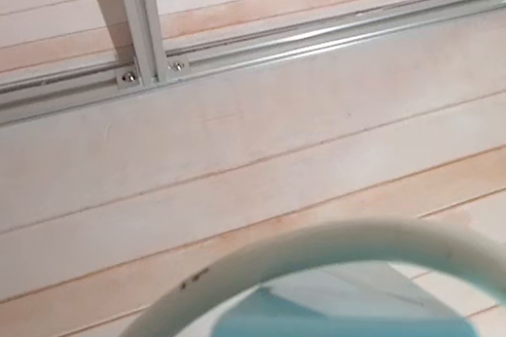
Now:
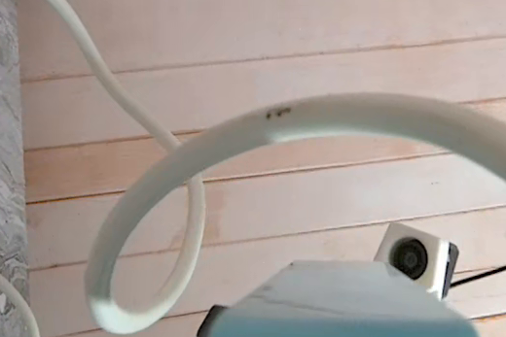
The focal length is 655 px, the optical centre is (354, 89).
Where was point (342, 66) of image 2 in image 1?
[161, 203]
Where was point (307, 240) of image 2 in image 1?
out of view
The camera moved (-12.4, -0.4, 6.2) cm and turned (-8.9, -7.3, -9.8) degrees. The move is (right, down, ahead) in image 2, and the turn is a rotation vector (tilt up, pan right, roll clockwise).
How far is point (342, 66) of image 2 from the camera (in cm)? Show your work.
Same point in image 1: (161, 203)
Lens distortion: small, but non-square pixels can throw off triangulation
Estimated depth ≈ 76.1 cm
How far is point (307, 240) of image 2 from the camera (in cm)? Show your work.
Same point in image 1: out of view, so can't triangulate
Estimated depth ≈ 73.8 cm
